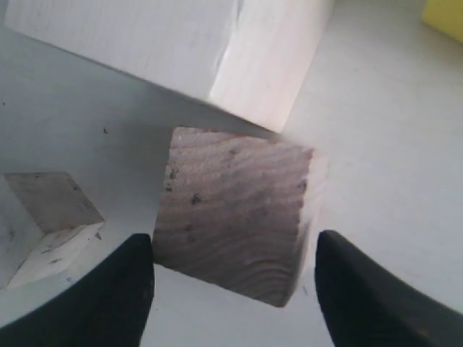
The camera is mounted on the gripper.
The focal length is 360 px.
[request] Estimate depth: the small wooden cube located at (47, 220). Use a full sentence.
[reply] By my estimate, the small wooden cube located at (47, 220) is 16.4 centimeters from the camera.
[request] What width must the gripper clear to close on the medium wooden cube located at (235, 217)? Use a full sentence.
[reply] The true width of the medium wooden cube located at (235, 217) is 5.0 centimeters.
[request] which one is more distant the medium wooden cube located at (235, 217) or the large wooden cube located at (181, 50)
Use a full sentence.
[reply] Comparing the large wooden cube located at (181, 50) and the medium wooden cube located at (235, 217), the more distant object is the medium wooden cube.
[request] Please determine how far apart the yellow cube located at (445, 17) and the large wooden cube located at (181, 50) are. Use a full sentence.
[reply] The straight-line distance between the yellow cube located at (445, 17) and the large wooden cube located at (181, 50) is 9.7 centimeters.
